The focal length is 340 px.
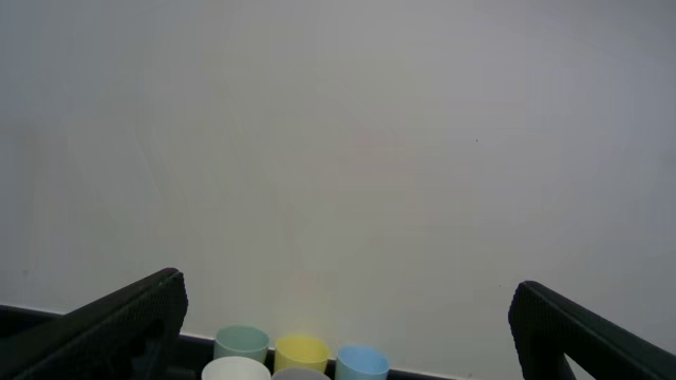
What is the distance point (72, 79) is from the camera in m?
0.512

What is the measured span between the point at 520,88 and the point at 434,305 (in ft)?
1.213

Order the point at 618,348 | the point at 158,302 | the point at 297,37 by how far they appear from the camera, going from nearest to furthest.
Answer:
the point at 618,348 < the point at 158,302 < the point at 297,37

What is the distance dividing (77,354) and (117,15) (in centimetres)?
59.5

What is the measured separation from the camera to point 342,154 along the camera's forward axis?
1.738 feet

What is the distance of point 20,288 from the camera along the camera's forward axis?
53.6 centimetres

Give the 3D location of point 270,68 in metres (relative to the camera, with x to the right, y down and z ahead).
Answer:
(-0.090, -0.185, 0.516)

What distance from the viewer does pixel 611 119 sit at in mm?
534

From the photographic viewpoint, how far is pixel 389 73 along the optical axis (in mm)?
519

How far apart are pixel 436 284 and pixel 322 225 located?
0.686 ft

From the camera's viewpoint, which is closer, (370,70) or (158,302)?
(158,302)

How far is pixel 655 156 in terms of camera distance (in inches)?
21.24

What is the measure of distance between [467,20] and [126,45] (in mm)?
515

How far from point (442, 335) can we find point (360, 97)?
409 millimetres

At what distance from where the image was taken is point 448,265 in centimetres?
54.9

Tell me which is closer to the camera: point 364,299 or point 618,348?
point 618,348

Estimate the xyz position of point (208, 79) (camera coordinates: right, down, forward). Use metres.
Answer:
(-0.184, -0.168, 0.516)

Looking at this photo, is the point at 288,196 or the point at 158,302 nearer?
the point at 158,302

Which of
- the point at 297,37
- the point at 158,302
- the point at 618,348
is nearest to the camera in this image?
the point at 618,348

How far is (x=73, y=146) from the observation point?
0.522m

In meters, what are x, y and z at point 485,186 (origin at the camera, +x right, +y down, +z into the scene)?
(0.245, -0.007, 0.540)

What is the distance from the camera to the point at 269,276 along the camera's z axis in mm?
555

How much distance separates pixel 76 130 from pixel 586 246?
0.822 m
